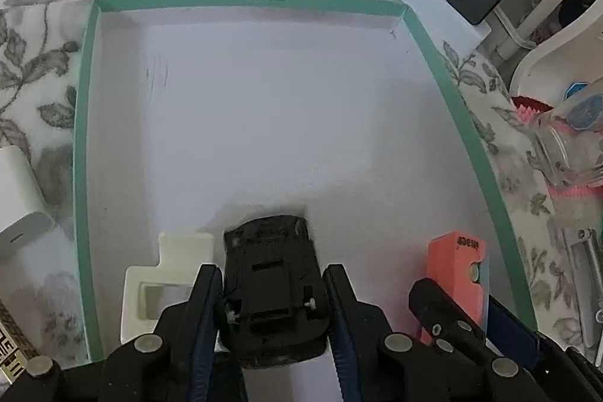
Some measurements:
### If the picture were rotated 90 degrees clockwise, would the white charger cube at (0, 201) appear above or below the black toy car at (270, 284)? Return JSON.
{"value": "above"}

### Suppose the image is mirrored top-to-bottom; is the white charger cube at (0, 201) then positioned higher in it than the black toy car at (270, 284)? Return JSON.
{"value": "no"}

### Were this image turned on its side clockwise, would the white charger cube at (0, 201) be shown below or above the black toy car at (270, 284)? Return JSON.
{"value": "above"}

